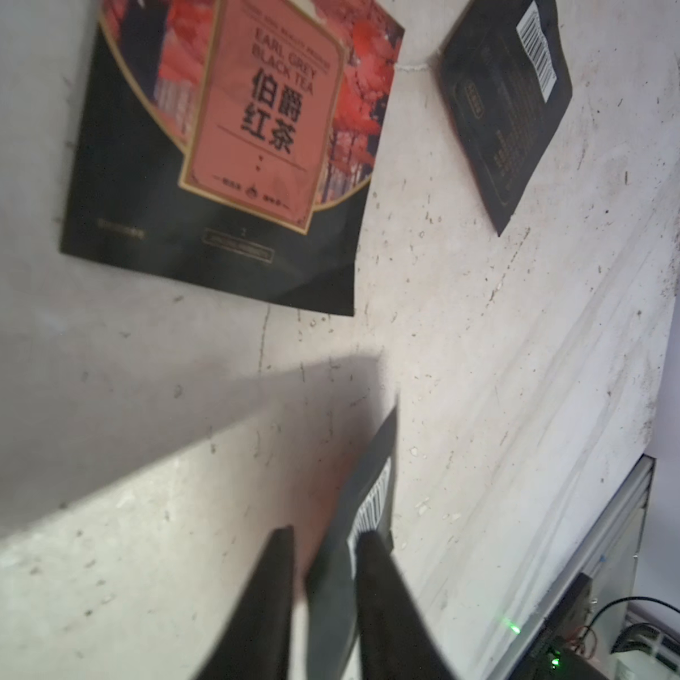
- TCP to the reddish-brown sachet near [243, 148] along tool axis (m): 0.046
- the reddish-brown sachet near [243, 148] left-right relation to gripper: left
